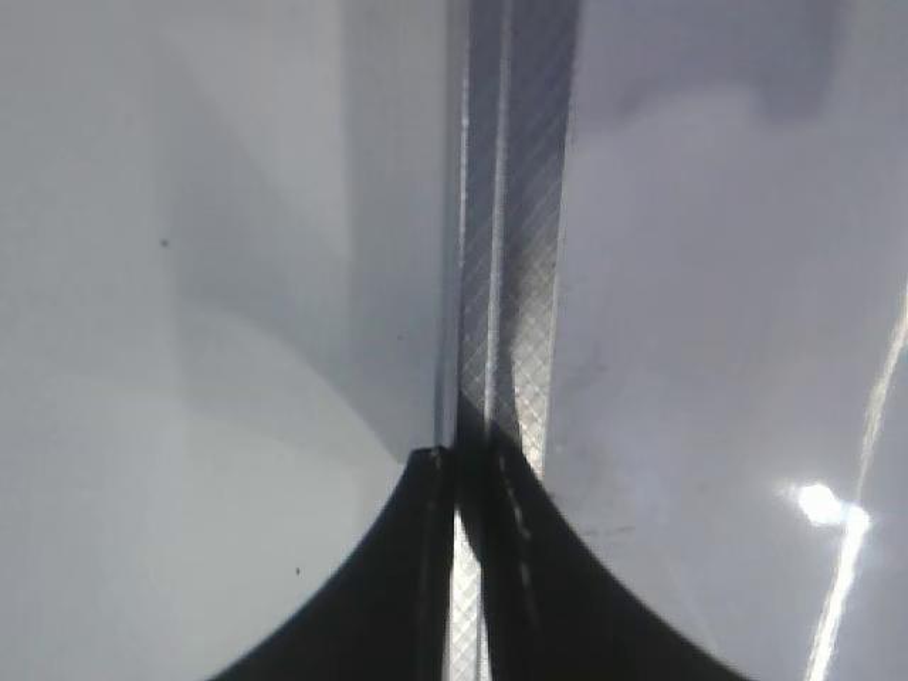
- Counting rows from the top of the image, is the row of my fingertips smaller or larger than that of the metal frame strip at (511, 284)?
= larger
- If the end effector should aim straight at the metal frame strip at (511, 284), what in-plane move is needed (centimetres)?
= right: 0.8, up: 3.4
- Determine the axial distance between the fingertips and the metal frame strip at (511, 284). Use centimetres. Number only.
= 1.5
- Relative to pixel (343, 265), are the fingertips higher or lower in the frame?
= lower
